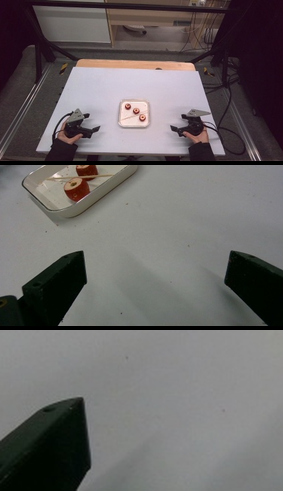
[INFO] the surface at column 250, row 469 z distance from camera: 11.9 cm
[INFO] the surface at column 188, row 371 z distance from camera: 14.6 cm
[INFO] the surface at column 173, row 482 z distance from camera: 11.9 cm
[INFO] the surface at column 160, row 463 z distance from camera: 12.4 cm
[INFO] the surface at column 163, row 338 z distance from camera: 15.7 cm
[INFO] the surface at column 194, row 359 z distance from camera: 14.9 cm
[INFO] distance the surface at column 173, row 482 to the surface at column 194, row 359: 6.0 cm
